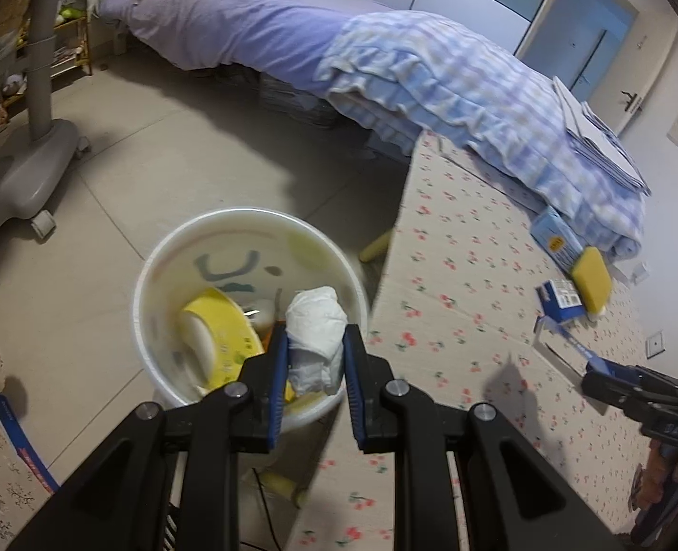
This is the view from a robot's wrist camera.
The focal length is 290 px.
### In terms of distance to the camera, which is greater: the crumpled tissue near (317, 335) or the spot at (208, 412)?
Of the crumpled tissue near (317, 335) and the spot at (208, 412), the more remote from the camera is the crumpled tissue near (317, 335).

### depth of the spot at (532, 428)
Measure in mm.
Measured from the camera, the spot at (532, 428) is 222 mm away.

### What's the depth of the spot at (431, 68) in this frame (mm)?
From the viewpoint of this photo, the spot at (431, 68) is 372 mm away.

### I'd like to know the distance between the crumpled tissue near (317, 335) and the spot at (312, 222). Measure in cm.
The straight-line distance between the crumpled tissue near (317, 335) and the spot at (312, 222) is 57.7 cm.

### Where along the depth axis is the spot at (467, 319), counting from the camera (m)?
The spot at (467, 319) has a depth from the camera of 0.259 m.

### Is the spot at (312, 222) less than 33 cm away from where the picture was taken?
No

